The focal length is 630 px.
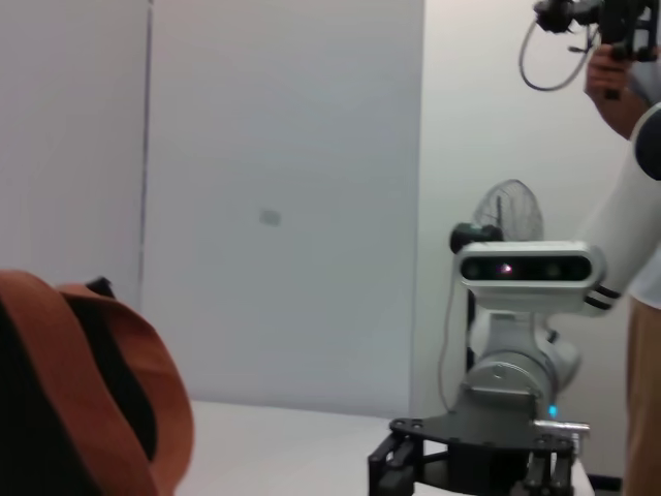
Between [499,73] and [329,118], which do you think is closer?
[329,118]

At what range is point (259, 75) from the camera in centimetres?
85.2

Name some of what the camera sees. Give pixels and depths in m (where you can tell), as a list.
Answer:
- person [629,72]
- orange handle [159,414]
- fan [505,212]: 2.395 m

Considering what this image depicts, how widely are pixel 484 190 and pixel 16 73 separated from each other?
1.898 meters

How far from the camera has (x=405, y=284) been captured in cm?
82.5

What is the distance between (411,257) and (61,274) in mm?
430

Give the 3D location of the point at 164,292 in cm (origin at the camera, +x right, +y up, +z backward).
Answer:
(-22.5, -6.0, -89.4)

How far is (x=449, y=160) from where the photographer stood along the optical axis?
2340 mm

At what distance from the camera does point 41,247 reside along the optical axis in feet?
2.339

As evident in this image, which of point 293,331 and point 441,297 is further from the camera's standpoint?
point 441,297

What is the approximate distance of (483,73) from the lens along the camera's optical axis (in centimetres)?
228.8

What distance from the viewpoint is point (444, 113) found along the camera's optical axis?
2319 millimetres

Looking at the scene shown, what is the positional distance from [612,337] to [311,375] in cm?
167.7

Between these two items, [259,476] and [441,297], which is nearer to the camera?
[259,476]

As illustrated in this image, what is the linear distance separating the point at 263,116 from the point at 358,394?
1.298ft

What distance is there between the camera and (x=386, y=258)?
82.8 cm

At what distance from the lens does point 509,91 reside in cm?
227.0

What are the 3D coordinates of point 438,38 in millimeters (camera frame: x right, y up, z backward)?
(419, 775, -2313)
